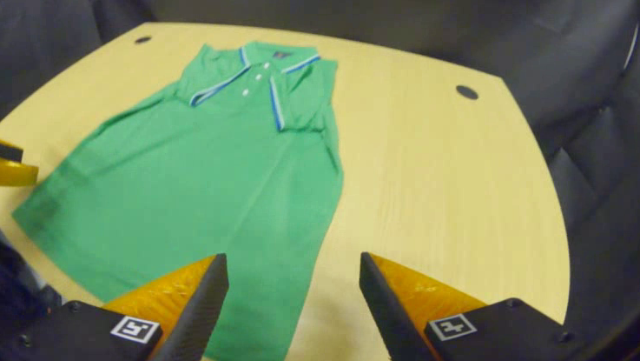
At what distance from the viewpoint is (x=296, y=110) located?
41.2cm

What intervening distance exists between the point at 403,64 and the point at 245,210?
1.672 feet

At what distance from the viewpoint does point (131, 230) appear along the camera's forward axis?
0.258 m

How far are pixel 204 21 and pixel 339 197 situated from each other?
0.726 metres

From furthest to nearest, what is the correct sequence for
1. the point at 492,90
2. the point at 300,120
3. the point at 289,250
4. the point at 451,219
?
the point at 492,90 → the point at 300,120 → the point at 451,219 → the point at 289,250

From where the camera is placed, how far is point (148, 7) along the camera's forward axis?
1.979ft

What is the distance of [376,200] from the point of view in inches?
12.76

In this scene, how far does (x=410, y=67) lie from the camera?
1.853ft

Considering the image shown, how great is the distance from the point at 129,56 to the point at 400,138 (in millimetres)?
679

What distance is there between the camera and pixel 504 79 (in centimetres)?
59.2

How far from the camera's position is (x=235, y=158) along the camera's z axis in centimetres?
34.4

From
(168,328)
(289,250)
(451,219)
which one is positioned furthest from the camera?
(451,219)

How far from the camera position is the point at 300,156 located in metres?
0.358

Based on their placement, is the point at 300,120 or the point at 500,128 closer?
the point at 300,120

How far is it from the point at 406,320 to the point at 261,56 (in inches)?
22.86

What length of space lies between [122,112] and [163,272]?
12.60 inches

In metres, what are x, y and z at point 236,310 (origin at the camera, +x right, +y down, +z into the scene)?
(-0.072, 0.139, 0.225)

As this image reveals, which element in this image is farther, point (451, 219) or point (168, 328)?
point (451, 219)

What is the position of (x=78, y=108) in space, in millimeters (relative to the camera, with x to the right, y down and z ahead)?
(-474, -140, 378)

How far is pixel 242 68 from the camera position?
48.9 cm

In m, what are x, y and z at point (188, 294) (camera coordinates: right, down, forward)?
(-0.054, 0.058, 0.102)

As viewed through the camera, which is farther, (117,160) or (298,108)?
(298,108)

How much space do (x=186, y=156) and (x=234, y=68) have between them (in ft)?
0.852
